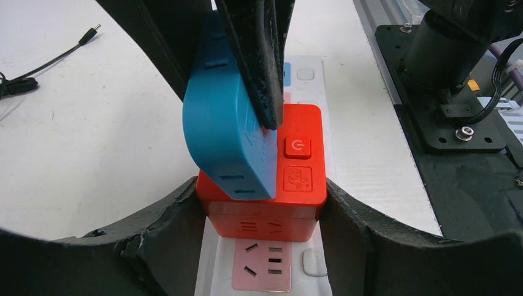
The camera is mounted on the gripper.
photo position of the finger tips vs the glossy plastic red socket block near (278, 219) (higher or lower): higher
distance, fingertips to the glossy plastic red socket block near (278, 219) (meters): 0.026
